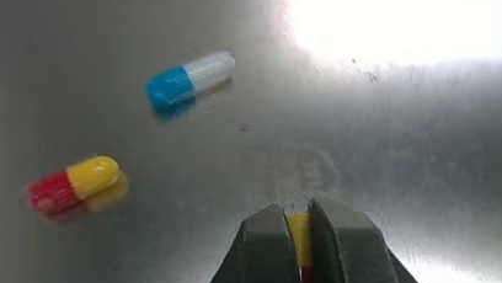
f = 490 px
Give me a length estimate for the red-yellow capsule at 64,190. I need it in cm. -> 2.0cm
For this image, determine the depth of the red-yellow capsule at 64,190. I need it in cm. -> 10.7cm
